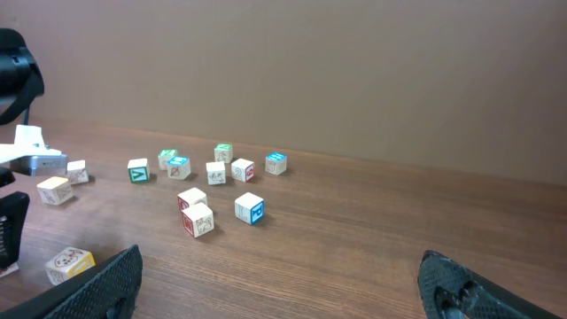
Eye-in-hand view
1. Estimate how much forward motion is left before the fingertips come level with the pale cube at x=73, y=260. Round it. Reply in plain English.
The along-axis distance from the fingertips to the pale cube at x=73, y=260 works out to 15cm.
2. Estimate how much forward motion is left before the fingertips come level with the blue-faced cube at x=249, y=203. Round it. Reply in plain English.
The along-axis distance from the fingertips to the blue-faced cube at x=249, y=203 works out to 26cm.
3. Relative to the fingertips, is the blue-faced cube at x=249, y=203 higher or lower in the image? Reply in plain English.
In the image, the blue-faced cube at x=249, y=203 appears higher than the fingertips.
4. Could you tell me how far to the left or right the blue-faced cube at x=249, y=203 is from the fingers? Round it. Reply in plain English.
Seen from the wrist camera, the blue-faced cube at x=249, y=203 is offset from the fingertips by 5cm to the left.
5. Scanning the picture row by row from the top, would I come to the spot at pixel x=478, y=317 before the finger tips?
No.
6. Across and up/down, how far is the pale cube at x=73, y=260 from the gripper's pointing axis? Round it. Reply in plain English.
To line the gripper up with the pale cube at x=73, y=260 in its own frame, it should move 21cm to the left and 15cm down.
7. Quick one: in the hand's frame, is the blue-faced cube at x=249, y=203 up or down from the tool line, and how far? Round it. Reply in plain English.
The gripper's vertical error to the blue-faced cube at x=249, y=203, expressed in its own frame, is 15cm down.
